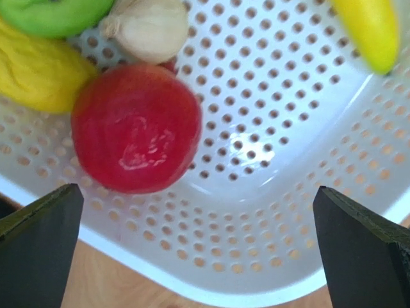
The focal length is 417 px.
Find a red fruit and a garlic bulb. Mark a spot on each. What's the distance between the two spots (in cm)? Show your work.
Red fruit: pixel (136, 128), depth: about 21.7 cm
Garlic bulb: pixel (148, 20), depth: about 22.3 cm
Offset in the image plane: about 5.8 cm
Depth offset = 22.3 - 21.7 = 0.6 cm
Total distance = sqrt(offset in the image plane^2 + depth offset^2) = sqrt(5.8^2 + 0.6^2) = 5.8 cm
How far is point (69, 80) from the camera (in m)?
0.242
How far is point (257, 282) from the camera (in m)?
0.240
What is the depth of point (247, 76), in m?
0.278
